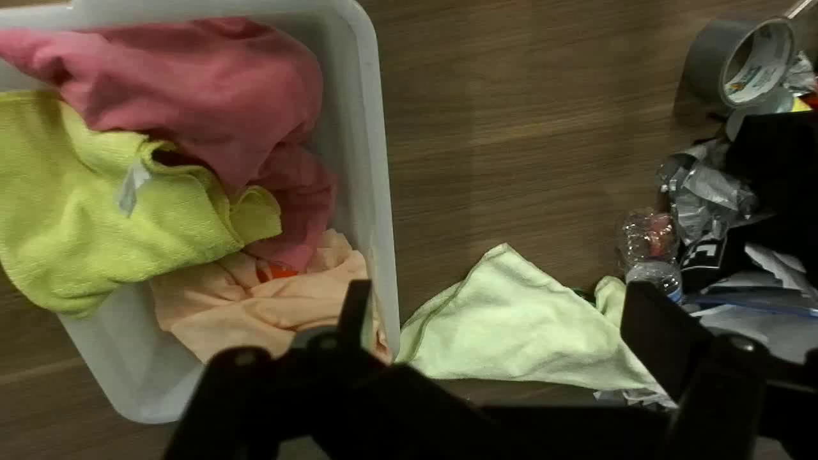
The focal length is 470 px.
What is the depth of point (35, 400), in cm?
51.7
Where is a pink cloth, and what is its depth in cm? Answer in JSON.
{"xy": [204, 90], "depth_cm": 30.3}
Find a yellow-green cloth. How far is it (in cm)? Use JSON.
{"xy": [96, 204], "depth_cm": 34.3}
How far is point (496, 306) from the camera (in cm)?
60.3
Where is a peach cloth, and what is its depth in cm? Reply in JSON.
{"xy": [268, 306], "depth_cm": 42.4}
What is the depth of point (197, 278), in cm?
43.4
